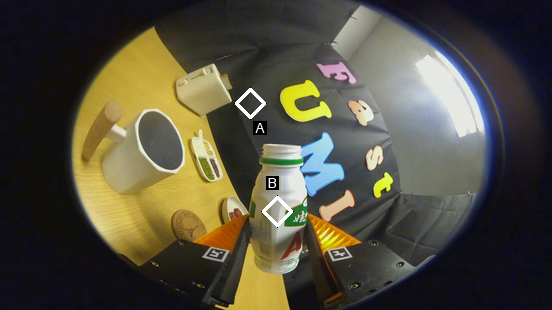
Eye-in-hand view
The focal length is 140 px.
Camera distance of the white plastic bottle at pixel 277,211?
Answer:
about 104 millimetres
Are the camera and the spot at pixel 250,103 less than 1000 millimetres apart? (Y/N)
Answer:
Y
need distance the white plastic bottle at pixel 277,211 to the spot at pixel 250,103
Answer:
about 901 millimetres
